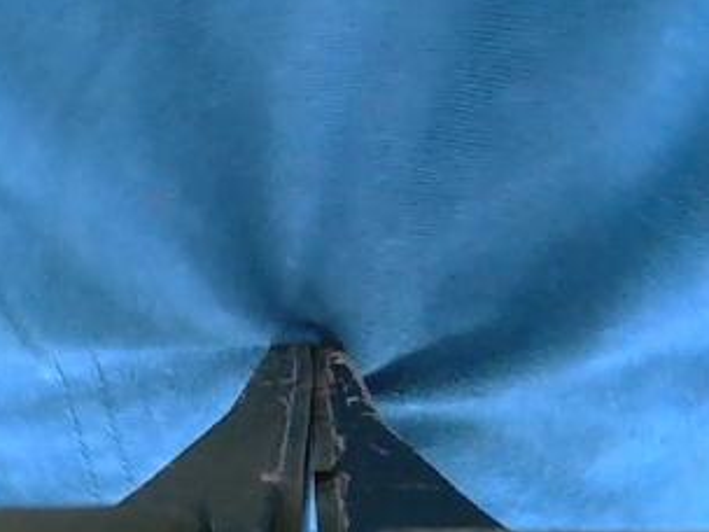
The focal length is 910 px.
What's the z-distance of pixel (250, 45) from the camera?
11.6 cm
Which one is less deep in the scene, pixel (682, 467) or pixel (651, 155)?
pixel (651, 155)
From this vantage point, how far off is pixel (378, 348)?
14.0 cm
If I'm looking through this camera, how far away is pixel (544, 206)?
12.4 cm
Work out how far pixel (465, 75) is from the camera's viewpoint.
11.5 cm
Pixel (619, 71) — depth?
11.2 cm
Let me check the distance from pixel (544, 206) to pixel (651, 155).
1.6 cm
